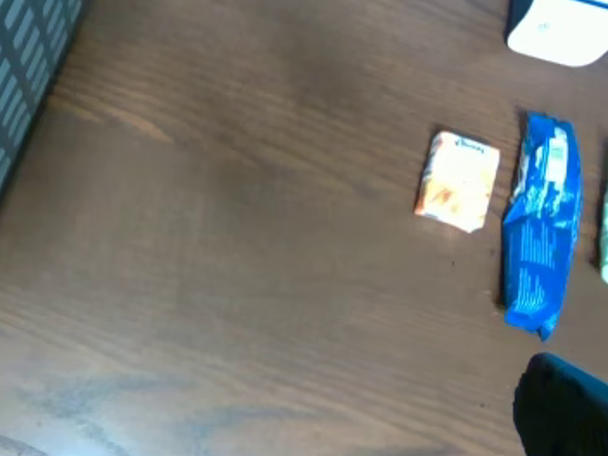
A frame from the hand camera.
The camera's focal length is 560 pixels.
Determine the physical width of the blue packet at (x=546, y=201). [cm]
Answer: Probably around 5.9 cm.
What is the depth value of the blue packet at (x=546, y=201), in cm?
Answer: Estimated at 47.2 cm.
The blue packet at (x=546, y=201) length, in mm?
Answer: That's around 183 mm.
